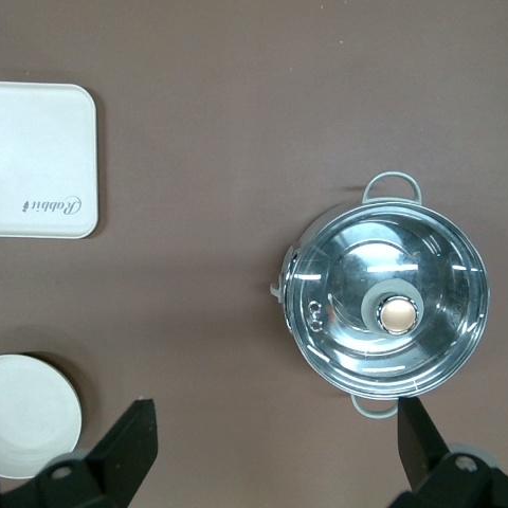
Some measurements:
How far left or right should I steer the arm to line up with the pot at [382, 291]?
right: 4.0 in
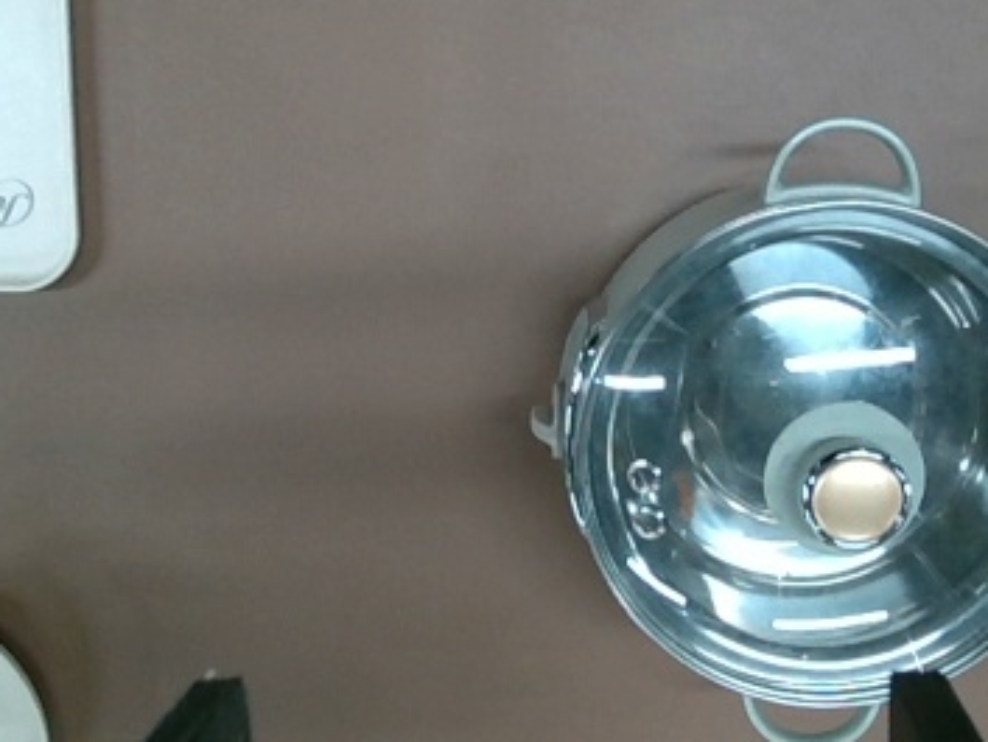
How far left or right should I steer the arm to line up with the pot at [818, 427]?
right: 3.6 in
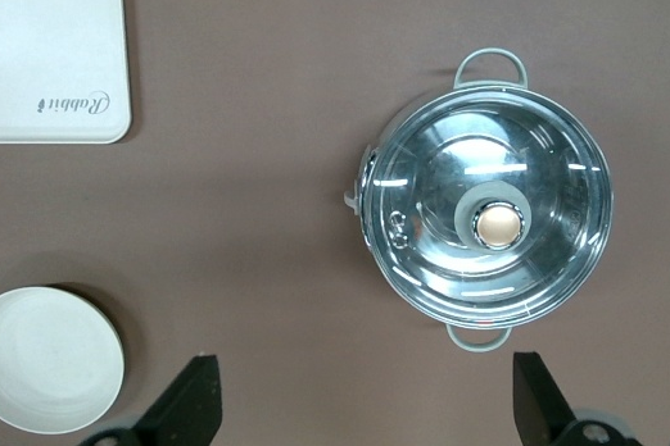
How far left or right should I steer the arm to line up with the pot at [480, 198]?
right: 3.4 in
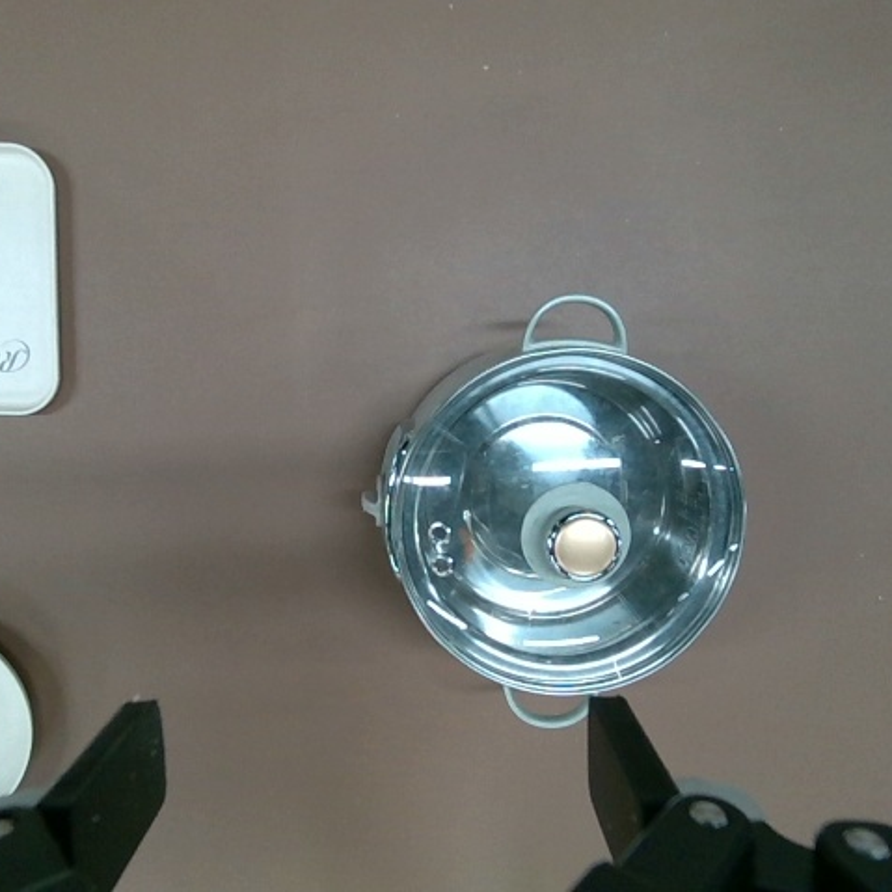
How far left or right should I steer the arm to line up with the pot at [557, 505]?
right: 3.9 in
